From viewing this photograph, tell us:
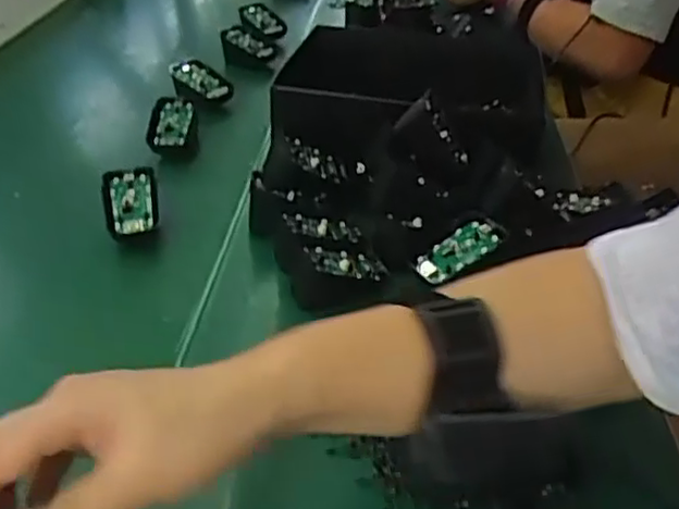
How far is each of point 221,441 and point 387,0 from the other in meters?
0.806

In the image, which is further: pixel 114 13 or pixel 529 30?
pixel 114 13

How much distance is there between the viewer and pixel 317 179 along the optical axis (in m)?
0.572

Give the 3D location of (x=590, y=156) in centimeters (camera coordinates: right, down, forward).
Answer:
(33.1, -13.0, 96.3)

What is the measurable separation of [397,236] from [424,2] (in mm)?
580

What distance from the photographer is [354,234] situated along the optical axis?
54.9 cm

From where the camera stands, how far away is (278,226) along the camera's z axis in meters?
0.527

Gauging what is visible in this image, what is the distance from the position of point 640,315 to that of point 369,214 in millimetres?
272

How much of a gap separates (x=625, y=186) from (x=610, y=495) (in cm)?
70.0

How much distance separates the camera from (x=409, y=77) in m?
0.803

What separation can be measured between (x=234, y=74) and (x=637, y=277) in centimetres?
64.4

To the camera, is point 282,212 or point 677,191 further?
point 677,191

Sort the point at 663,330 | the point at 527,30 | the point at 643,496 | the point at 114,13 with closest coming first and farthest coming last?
the point at 663,330, the point at 643,496, the point at 527,30, the point at 114,13

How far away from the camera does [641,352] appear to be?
32.7cm

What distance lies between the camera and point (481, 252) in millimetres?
521

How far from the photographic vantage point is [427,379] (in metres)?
0.322

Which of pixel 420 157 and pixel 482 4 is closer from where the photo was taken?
pixel 420 157

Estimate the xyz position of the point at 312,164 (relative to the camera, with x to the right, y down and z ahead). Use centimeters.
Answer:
(-2.1, -7.0, 57.2)

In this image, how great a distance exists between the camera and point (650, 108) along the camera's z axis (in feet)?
3.175

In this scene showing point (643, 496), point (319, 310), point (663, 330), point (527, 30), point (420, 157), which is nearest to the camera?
point (663, 330)

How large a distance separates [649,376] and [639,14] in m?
0.630

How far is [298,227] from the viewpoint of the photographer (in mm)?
527

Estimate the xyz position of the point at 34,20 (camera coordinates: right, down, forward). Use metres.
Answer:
(-0.476, -0.366, 1.148)
